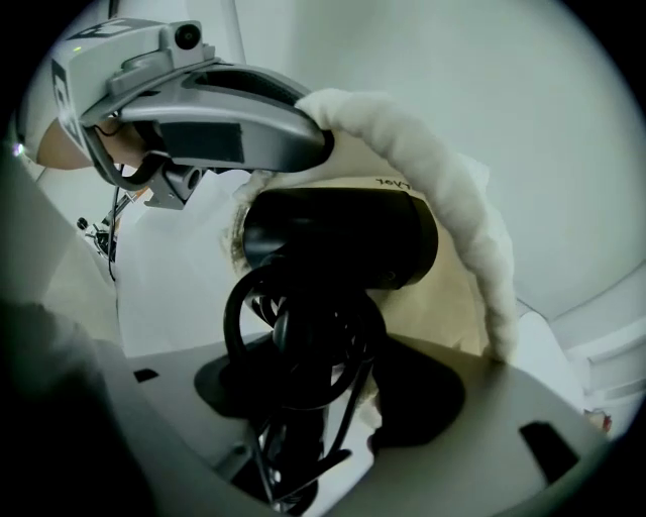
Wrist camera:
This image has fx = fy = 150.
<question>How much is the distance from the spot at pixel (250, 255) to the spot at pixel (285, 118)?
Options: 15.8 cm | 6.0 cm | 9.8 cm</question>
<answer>9.8 cm</answer>
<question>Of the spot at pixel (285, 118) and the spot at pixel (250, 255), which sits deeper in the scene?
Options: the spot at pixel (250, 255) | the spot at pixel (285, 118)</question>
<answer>the spot at pixel (250, 255)</answer>
